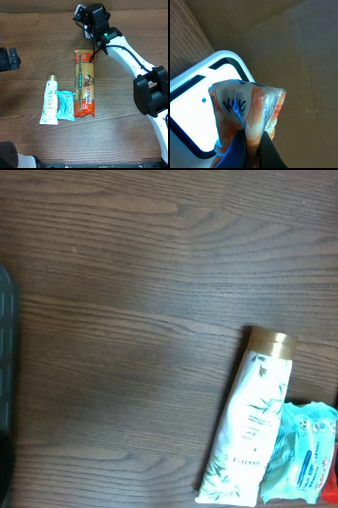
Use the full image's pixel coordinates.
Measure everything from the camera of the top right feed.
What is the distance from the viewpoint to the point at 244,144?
3.08 inches

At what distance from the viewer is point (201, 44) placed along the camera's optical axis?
0.234m

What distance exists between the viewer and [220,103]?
0.322ft

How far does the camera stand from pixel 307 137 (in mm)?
261

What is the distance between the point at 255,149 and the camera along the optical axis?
0.081m

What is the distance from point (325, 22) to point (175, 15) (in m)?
0.195

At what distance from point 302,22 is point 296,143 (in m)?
0.215

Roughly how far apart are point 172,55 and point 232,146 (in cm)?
17.3

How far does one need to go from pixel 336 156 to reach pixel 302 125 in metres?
0.077

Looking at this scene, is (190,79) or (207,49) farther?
(207,49)

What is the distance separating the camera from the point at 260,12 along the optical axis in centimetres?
19.1

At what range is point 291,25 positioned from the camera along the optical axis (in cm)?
18.1

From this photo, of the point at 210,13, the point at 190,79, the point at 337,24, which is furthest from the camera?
the point at 210,13

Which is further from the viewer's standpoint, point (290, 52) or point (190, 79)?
point (290, 52)

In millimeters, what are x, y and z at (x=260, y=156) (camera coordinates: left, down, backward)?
(-3, 33, -67)

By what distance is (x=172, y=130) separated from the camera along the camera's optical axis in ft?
0.400

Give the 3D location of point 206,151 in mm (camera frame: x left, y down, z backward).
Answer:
(44, 62, -138)

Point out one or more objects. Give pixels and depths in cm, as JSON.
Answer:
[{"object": "white scanner", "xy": [190, 123], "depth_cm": 13.1}, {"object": "crumpled orange-and-white packet", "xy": [246, 105], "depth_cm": 8.5}]
